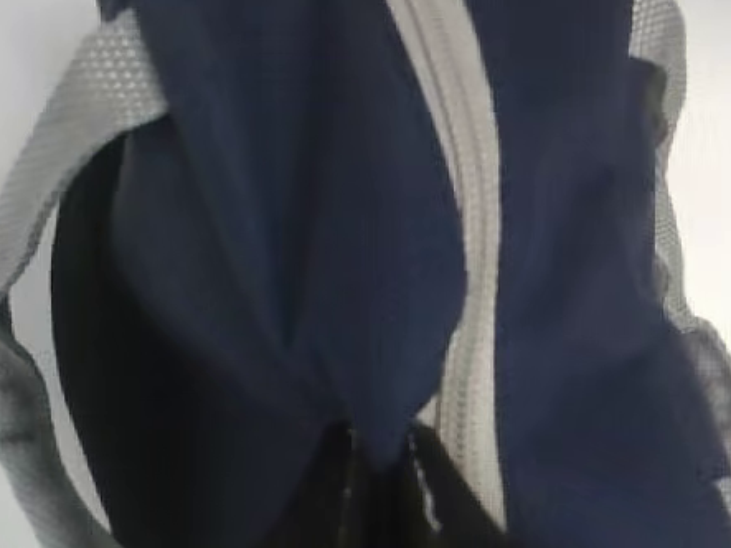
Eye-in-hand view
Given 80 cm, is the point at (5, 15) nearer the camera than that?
Yes.

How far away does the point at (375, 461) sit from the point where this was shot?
10.3 cm.

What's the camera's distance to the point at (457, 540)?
8.4 cm.

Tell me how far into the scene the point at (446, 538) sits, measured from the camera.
8.5 cm.

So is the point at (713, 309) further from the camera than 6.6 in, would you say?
Yes.

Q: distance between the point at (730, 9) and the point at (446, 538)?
39.4 cm.

